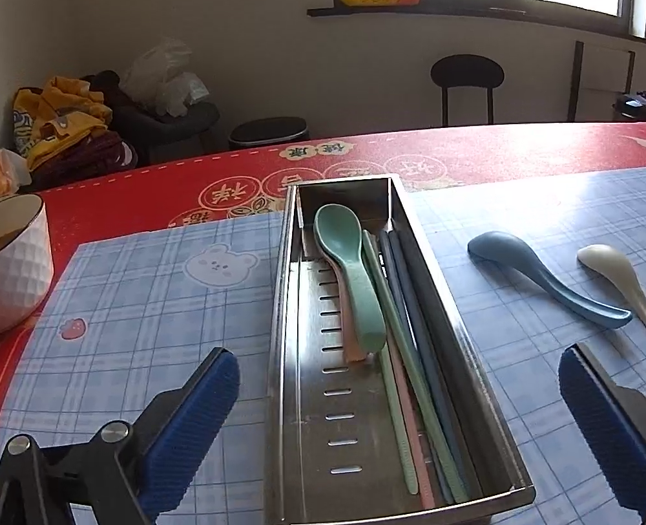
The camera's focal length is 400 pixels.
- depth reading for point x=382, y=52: 112.9 cm
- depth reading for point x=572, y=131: 54.3 cm
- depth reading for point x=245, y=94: 115.1 cm
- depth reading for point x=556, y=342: 21.4 cm
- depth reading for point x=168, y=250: 35.1 cm
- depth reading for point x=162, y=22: 98.6 cm
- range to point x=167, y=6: 96.0 cm
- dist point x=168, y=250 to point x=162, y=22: 101.5 cm
